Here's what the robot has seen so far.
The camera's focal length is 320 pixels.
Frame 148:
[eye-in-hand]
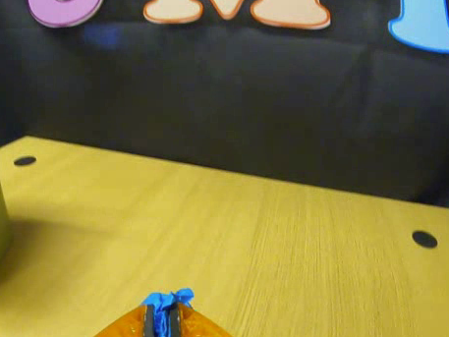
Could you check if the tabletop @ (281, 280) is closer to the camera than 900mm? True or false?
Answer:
true
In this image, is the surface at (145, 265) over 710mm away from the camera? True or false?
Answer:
false
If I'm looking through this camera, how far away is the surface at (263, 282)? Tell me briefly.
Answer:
The surface at (263, 282) sits about 398mm away.
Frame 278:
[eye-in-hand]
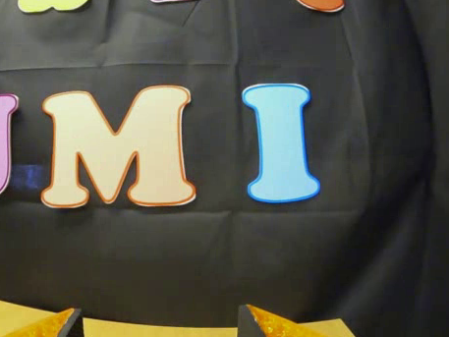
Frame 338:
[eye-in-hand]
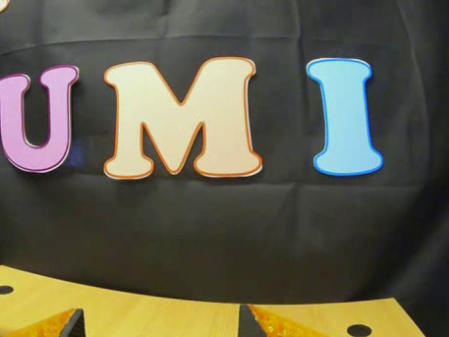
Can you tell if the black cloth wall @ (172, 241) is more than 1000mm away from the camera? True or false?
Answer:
false
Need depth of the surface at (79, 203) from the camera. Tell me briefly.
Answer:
Maybe 719mm.
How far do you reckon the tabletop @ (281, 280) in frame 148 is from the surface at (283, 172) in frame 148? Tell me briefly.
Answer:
The distance is about 326mm.
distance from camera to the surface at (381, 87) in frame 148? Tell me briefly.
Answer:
Its depth is about 560mm.
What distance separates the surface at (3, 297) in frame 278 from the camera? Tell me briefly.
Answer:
Somewhere near 639mm.
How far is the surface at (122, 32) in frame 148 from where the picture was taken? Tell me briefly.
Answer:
Its depth is about 595mm.
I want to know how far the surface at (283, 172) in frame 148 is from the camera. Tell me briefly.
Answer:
Its depth is about 683mm.
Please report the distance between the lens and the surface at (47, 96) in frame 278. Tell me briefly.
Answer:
About 671mm.
